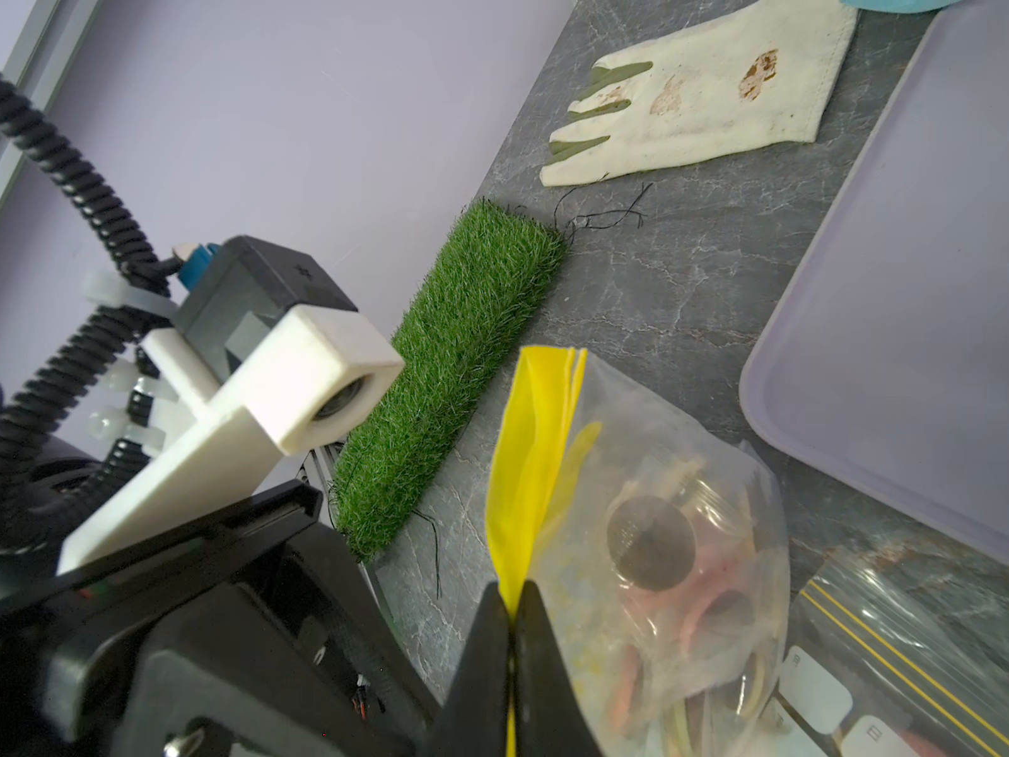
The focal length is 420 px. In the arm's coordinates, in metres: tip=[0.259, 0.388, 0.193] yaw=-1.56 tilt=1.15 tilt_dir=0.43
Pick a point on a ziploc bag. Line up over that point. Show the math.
Ziploc bag: pixel (878, 692)
Where the gripper would land: (752, 623)
Gap right in the picture ~ 0.042 m
Gap up in the picture ~ -0.023 m
Picture right, in the arm's axes = (cos(yaw), sin(yaw)) = (cos(-1.56), sin(-1.56)) = (0.011, -1.000)
Picture up, in the arm's axes = (-sin(yaw), cos(yaw)) = (1.000, 0.011)
Move = gap right * picture right + gap up * picture up = 0.042 * (0.011, -1.000) + (-0.023) * (1.000, 0.011) = (-0.023, -0.042) m
Target = tip + move = (0.259, 0.388) + (-0.023, -0.042) = (0.236, 0.346) m
Length of the move = sqrt((-0.023)**2 + (-0.042)**2) = 0.048 m
Lined up already (within 0.02 m)? 0.048 >= 0.02, so no
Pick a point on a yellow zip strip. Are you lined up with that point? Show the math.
Yellow zip strip: pixel (904, 658)
Where the gripper would land: (752, 623)
Gap right in the picture ~ 0.053 m
Gap up in the picture ~ -0.012 m
Picture right, in the arm's axes = (cos(yaw), sin(yaw)) = (cos(-1.56), sin(-1.56)) = (0.011, -1.000)
Picture up, in the arm's axes = (-sin(yaw), cos(yaw)) = (1.000, 0.011)
Move = gap right * picture right + gap up * picture up = 0.053 * (0.011, -1.000) + (-0.012) * (1.000, 0.011) = (-0.011, -0.053) m
Target = tip + move = (0.259, 0.388) + (-0.011, -0.053) = (0.248, 0.335) m
Length of the move = sqrt((-0.011)**2 + (-0.053)**2) = 0.054 m
Lined up (within 0.02 m)? 0.054 >= 0.02, so no
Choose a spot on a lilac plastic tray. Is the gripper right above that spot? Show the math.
Lilac plastic tray: pixel (954, 269)
Where the gripper would land: (752, 623)
Gap right in the picture ~ 0.125 m
Gap up in the picture ~ 0.136 m
Picture right, in the arm's axes = (cos(yaw), sin(yaw)) = (cos(-1.56), sin(-1.56)) = (0.011, -1.000)
Picture up, in the arm's axes = (-sin(yaw), cos(yaw)) = (1.000, 0.011)
Move = gap right * picture right + gap up * picture up = 0.125 * (0.011, -1.000) + 0.136 * (1.000, 0.011) = (0.137, -0.124) m
Target = tip + move = (0.259, 0.388) + (0.137, -0.124) = (0.396, 0.264) m
Length of the move = sqrt(0.137**2 + (-0.124)**2) = 0.185 m
Lined up (within 0.02 m)? 0.185 >= 0.02, so no
